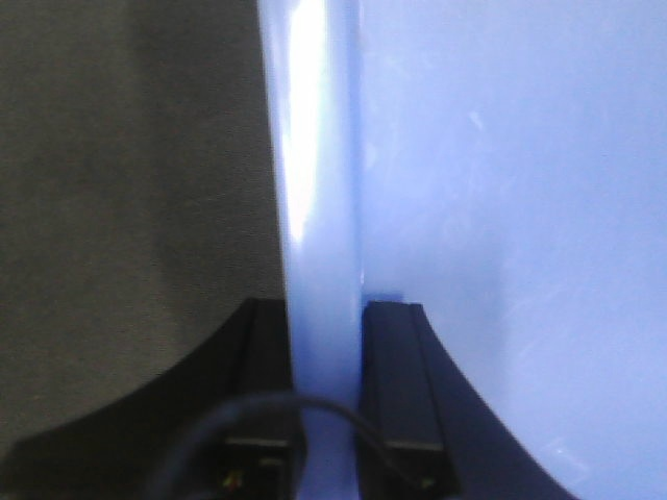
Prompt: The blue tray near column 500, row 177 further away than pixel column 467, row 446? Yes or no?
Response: yes

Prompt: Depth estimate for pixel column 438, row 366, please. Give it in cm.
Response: about 8.8 centimetres

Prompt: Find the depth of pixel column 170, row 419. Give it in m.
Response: about 0.067 metres

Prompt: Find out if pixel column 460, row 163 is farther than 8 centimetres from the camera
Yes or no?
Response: yes

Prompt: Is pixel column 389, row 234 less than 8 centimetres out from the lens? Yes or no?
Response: no

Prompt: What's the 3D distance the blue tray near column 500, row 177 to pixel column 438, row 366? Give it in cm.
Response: about 6.6 centimetres

